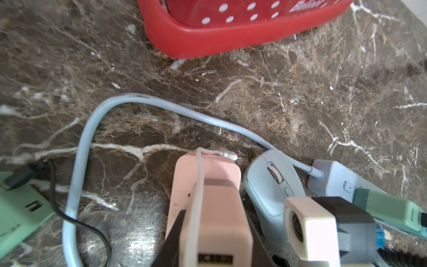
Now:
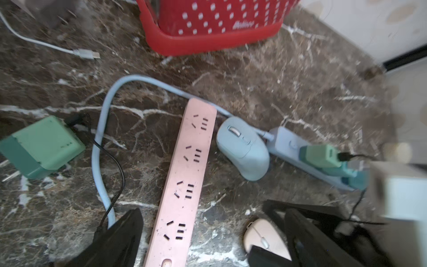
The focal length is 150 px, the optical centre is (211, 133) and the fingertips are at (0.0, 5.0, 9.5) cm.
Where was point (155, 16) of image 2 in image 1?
out of view
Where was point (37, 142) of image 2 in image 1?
out of view
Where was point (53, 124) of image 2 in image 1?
out of view
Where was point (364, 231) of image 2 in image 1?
out of view
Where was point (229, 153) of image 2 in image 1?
[259, 203]
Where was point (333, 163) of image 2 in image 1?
[411, 227]
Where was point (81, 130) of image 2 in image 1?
[46, 189]
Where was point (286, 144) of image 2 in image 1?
[340, 186]
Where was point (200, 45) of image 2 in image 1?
[233, 40]
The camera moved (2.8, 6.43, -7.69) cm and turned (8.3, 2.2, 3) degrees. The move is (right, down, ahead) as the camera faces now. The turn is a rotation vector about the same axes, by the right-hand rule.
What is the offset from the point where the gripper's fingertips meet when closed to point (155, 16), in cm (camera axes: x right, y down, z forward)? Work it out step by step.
Same point in image 1: out of view, so can't triangulate
Estimated depth ~ 18.5 cm
Right of the camera ~ -7.0 cm
Down from the camera ~ -13.6 cm
From the fingertips = (right, down, depth) - fingertips = (-7.0, -13.6, 18.5) - (0.0, 5.0, 9.5) = (-7.0, -18.6, 9.0) cm
If I closed now, would that point be between the fingertips? no
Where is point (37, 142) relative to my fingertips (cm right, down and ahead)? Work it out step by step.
Same point in image 1: out of view, so can't triangulate
Estimated depth ~ 14.0 cm
Right of the camera = (x - centre x) * depth / focal length = (37 - 211) * 14.0 / 150 = -16.2 cm
Down from the camera = (y - centre y) * depth / focal length = (142 - 133) * 14.0 / 150 = 0.8 cm
From the fingertips = (right, down, depth) - fingertips = (-16.2, 0.8, 14.0) - (0.0, 5.0, 9.5) = (-16.2, -4.2, 4.5) cm
If I closed now, would that point be between the fingertips? no
